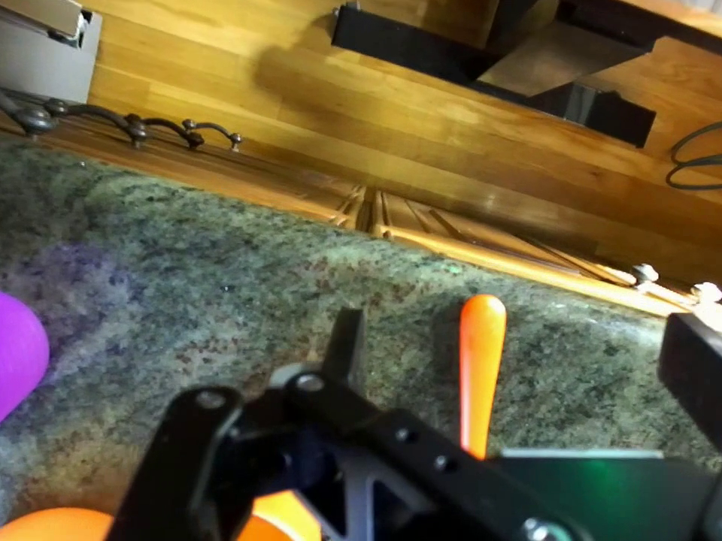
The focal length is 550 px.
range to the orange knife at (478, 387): 0.272 metres.
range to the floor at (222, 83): 1.133 metres.
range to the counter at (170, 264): 0.271 metres.
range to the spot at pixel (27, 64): 0.958 metres.
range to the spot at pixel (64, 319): 0.278 metres.
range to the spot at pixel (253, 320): 0.275 metres.
